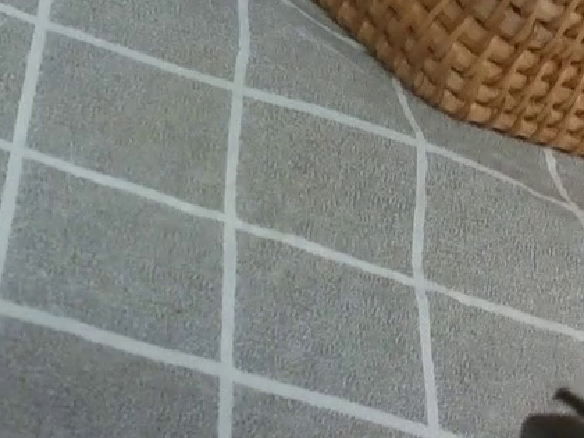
Along the camera's viewing axis, point 148,107 is 0.288 meters out.
The distance between the camera and point 371,200 comes out to 0.308 meters.
Measured from the camera, point 540,102 sits behind point 41,410 by 0.115 meters.
Along the camera's viewing axis, point 531,331 is 0.308 meters out.
Judging by eye, point 394,337 is 0.283 meters from the camera.
From the viewpoint of this photo, point 92,29 is 0.295 meters away.
The straight-line distance between point 92,29 and point 148,107 is 0.025 meters.
